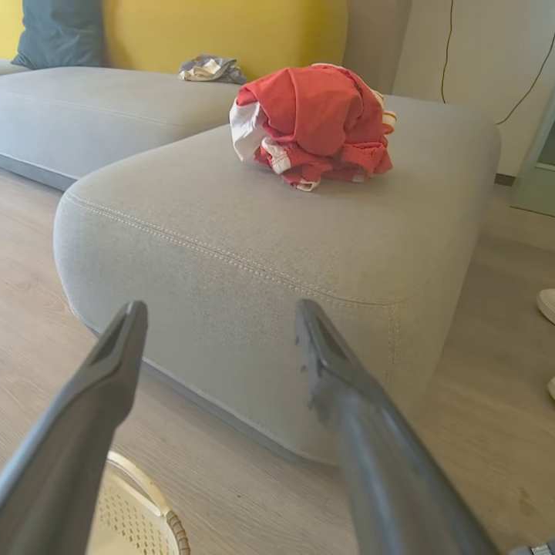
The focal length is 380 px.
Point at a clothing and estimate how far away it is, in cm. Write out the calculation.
Location: (315, 123)
Opposite edges: (303, 67), (322, 177)
Span in pixels = sqrt((322 - 303)^2 + (177 - 67)^2) = 112 px
Actual span: about 13.7 cm
Distance from the camera = focal length * actual span / span in pixels = 380 * 13.7 / 112 = 46.5 cm
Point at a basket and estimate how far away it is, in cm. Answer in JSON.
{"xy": [135, 517], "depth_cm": 41.6}
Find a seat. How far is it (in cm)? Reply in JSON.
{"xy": [243, 230], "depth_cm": 43.1}
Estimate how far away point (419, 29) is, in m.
1.33
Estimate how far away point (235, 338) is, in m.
0.43
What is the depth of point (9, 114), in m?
1.21
